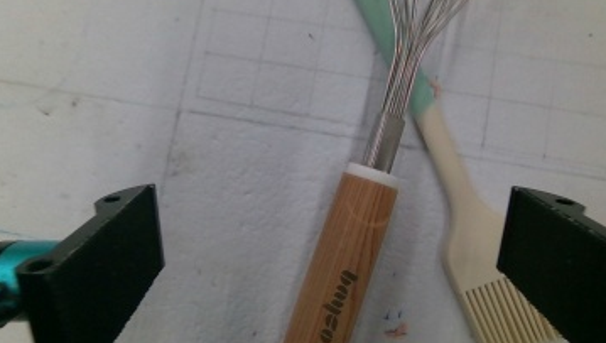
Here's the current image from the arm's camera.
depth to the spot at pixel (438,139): 14.6 cm
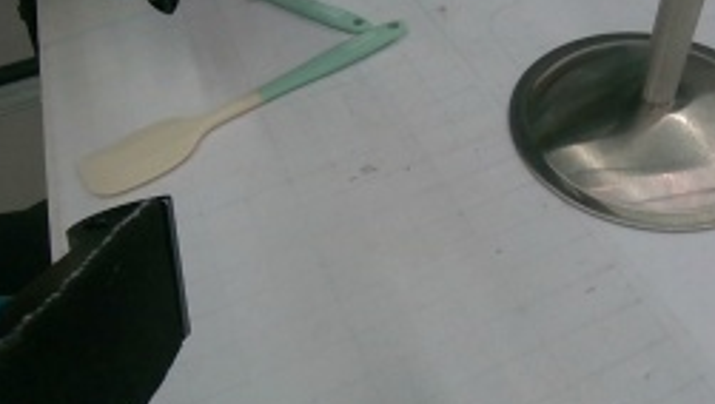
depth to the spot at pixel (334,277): 28.8 cm
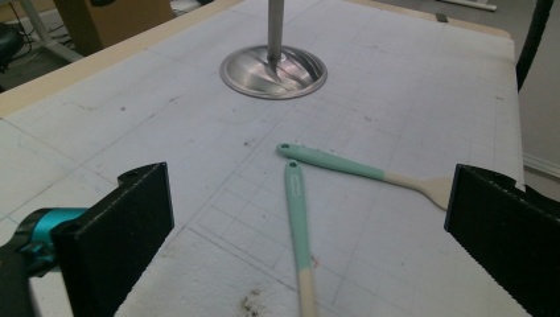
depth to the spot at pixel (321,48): 45.5 cm
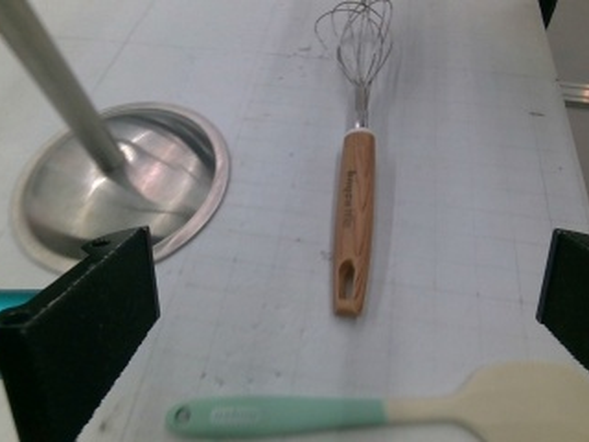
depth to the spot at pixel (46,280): 24.4 cm
